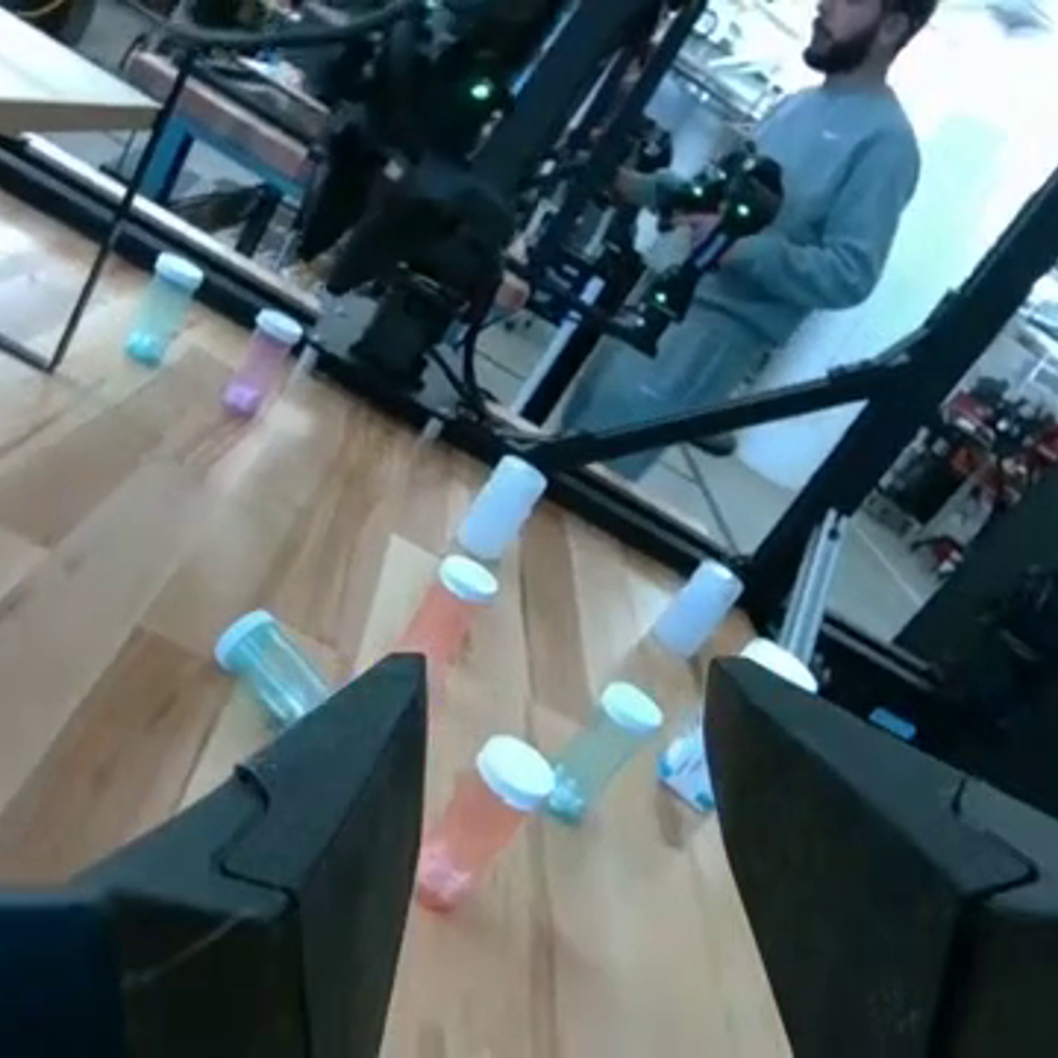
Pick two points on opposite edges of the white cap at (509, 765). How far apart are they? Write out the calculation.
True size ≈ 2.6 cm
Edges: (486, 742), (542, 798)
Size in pixels = sqrt((542 - 486)^2 + (798 - 742)^2) = 79 px
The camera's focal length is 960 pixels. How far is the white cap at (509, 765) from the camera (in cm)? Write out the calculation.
Distance = focal length * true size / size in pixels = 960 * 2.6 / 79 = 31.6 cm
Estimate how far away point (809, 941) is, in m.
0.080
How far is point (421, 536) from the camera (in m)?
0.580
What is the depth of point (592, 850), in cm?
40.9
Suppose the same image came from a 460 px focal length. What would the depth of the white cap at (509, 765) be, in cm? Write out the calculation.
Distance = focal length * true size / size in pixels = 460 * 2.6 / 79 = 15.1 cm
